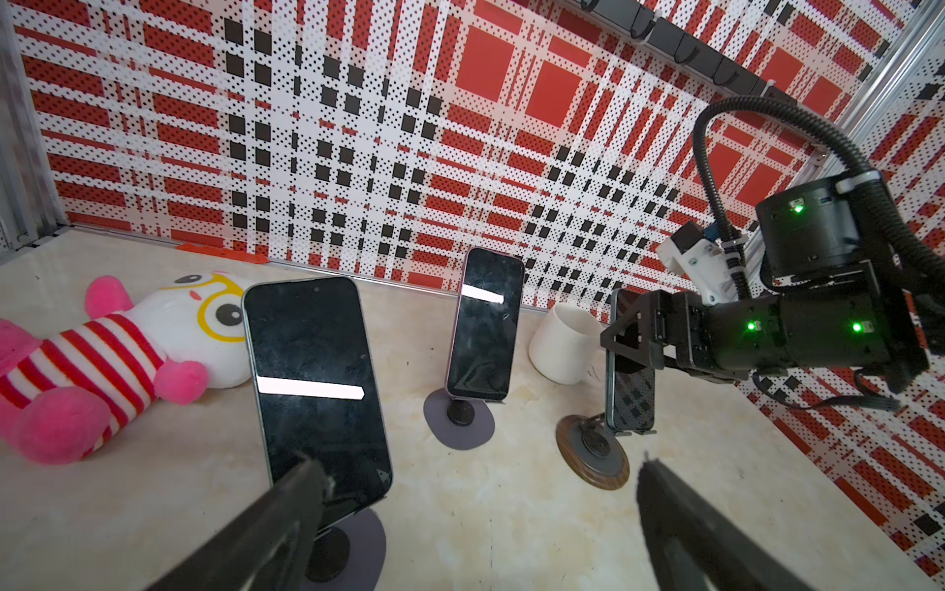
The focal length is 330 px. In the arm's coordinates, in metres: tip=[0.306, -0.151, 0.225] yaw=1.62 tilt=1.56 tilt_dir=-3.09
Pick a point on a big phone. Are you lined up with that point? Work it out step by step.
Big phone: pixel (631, 378)
Going straight down, the gripper lands: below the picture
Error right in the picture ≈ 0.224 m
Error up in the picture ≈ 0.237 m
Picture right, in the arm's axes = (cos(yaw), sin(yaw)) = (cos(1.62), sin(1.62)) = (-0.049, 0.999)
Picture up, in the arm's axes = (-sin(yaw), cos(yaw)) = (-0.999, -0.049)
Move = error right × picture right + error up × picture up = 0.224 × (-0.049, 0.999) + 0.237 × (-0.999, -0.049) = (-0.248, 0.212) m
New position = tip + move = (0.306, -0.151) + (-0.248, 0.212) = (0.058, 0.061) m
Length of the move = √((-0.248)² + 0.212²) = 0.326 m
Lined up (within 0.02 m)? 0.326 ≥ 0.02, so no
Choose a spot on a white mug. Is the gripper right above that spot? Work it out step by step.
White mug: pixel (566, 341)
Going straight down, the gripper lands: below the picture
Error right in the picture ≈ 0.176 m
Error up in the picture ≈ 0.323 m
Picture right, in the arm's axes = (cos(yaw), sin(yaw)) = (cos(1.62), sin(1.62)) = (-0.049, 0.999)
Picture up, in the arm's axes = (-sin(yaw), cos(yaw)) = (-0.999, -0.049)
Move = error right × picture right + error up × picture up = 0.176 × (-0.049, 0.999) + 0.323 × (-0.999, -0.049) = (-0.331, 0.160) m
New position = tip + move = (0.306, -0.151) + (-0.331, 0.160) = (-0.025, 0.009) m
Length of the move = √((-0.331)² + 0.160²) = 0.368 m
Lined up (within 0.02 m)? 0.368 ≥ 0.02, so no
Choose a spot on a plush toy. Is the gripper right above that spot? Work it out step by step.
Plush toy: pixel (165, 347)
Going straight down, the gripper lands: below the picture
Error right in the picture ≈ -0.218 m
Error up in the picture ≈ 0.165 m
Picture right, in the arm's axes = (cos(yaw), sin(yaw)) = (cos(1.62), sin(1.62)) = (-0.049, 0.999)
Picture up, in the arm's axes = (-sin(yaw), cos(yaw)) = (-0.999, -0.049)
Move = error right × picture right + error up × picture up = -0.218 × (-0.049, 0.999) + 0.165 × (-0.999, -0.049) = (-0.154, -0.226) m
New position = tip + move = (0.306, -0.151) + (-0.154, -0.226) = (0.152, -0.377) m
Length of the move = √((-0.154)² + (-0.226)²) = 0.273 m
Lined up (within 0.02 m)? 0.273 ≥ 0.02, so no
